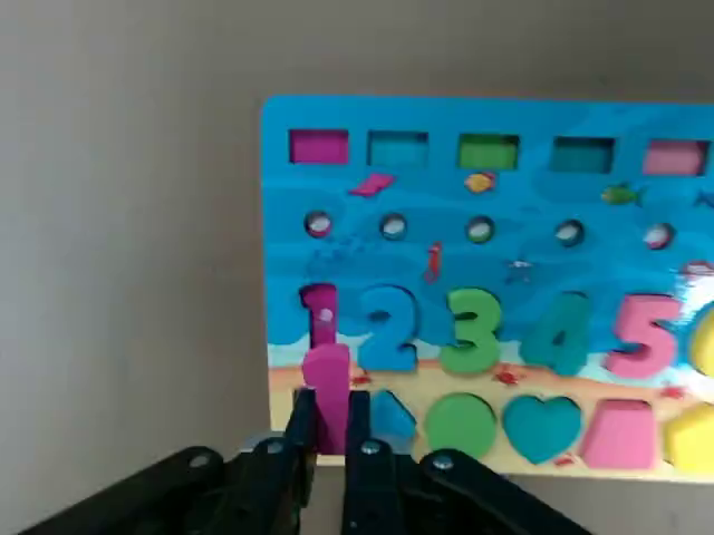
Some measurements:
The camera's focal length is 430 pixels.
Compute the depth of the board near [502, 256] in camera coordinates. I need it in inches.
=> I'd say 7.4 in.
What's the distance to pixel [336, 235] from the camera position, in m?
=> Around 0.189 m.
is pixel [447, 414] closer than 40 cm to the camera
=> yes
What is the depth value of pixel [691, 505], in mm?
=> 223 mm.
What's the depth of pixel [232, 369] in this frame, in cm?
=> 21.4 cm from the camera.
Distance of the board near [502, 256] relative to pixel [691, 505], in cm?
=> Straight line: 17.1 cm.
